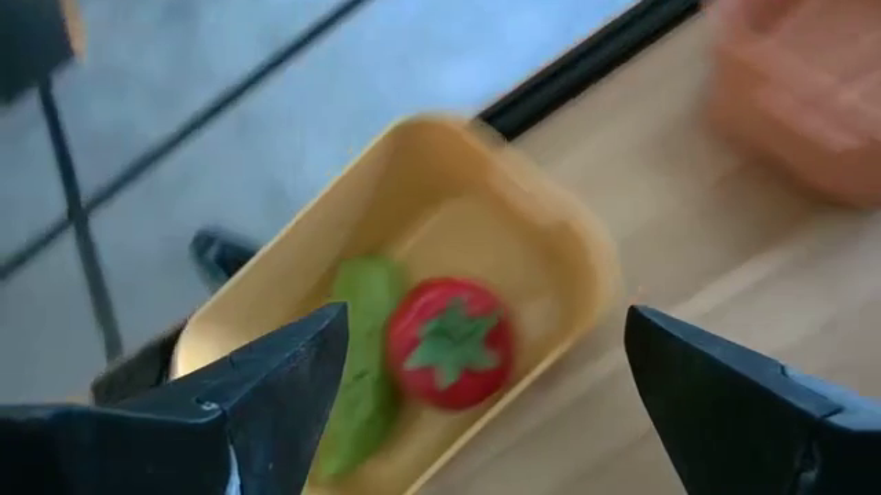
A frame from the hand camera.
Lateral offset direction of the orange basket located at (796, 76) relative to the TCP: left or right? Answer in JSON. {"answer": "right"}
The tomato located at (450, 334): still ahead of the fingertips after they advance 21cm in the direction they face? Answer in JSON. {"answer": false}
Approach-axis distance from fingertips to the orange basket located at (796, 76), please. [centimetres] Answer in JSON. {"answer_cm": 10.8}
